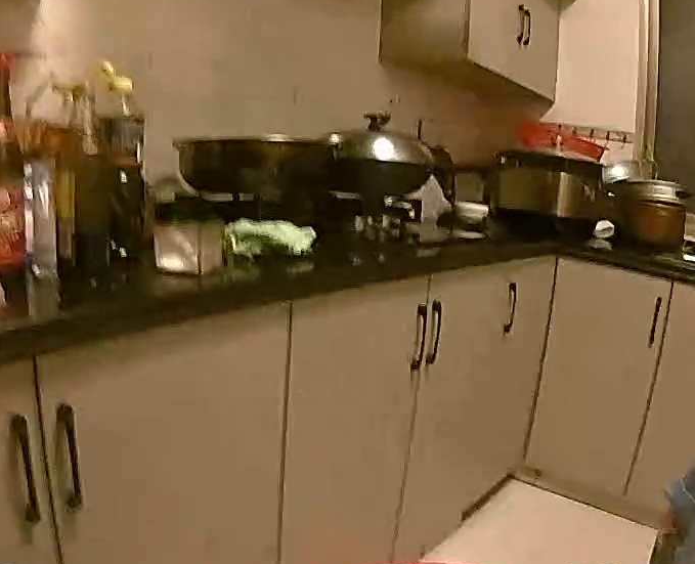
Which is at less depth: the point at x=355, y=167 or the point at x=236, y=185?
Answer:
point at x=236, y=185
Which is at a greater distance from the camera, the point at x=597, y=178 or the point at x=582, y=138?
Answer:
point at x=582, y=138
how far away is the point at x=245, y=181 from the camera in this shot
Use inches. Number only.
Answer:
41.1
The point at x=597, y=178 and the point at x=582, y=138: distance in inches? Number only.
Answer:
18.6
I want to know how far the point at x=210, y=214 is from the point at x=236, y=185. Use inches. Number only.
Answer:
3.2
